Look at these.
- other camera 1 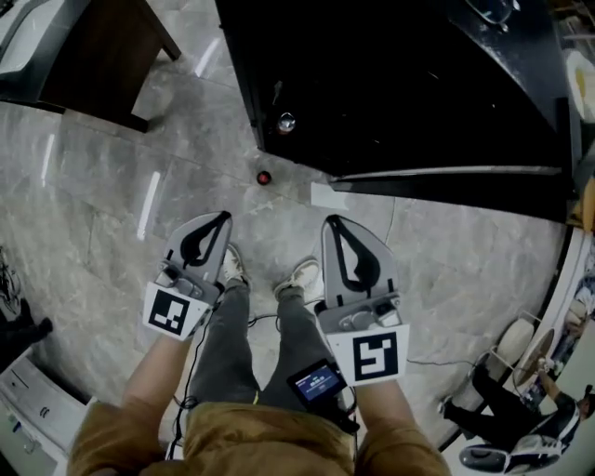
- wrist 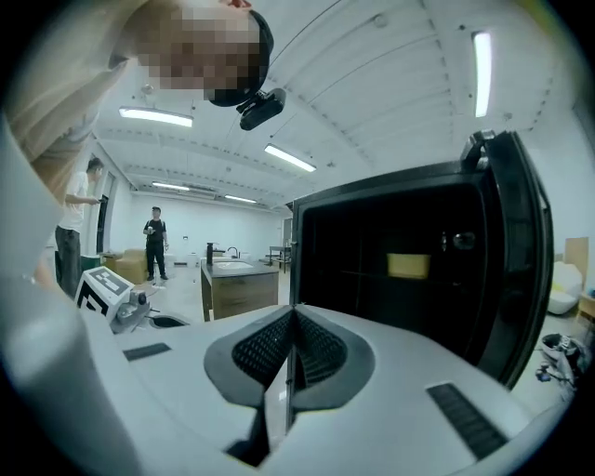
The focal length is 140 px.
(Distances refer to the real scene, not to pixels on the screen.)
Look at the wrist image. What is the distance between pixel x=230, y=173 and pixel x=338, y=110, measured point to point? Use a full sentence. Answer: Pixel x=230, y=173 and pixel x=338, y=110 are 3.41 m apart.
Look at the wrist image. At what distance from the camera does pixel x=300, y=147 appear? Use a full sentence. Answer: Seen from the camera, pixel x=300, y=147 lies at a depth of 2.68 m.
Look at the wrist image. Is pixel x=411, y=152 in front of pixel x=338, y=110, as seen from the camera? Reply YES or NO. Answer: NO
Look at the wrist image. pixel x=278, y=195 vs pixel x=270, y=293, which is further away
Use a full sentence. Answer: Seen from the camera, of pixel x=278, y=195 and pixel x=270, y=293 the further one is pixel x=278, y=195.
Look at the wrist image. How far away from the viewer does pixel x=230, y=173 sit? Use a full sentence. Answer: Pixel x=230, y=173 lies at roughly 3.80 m from the camera.
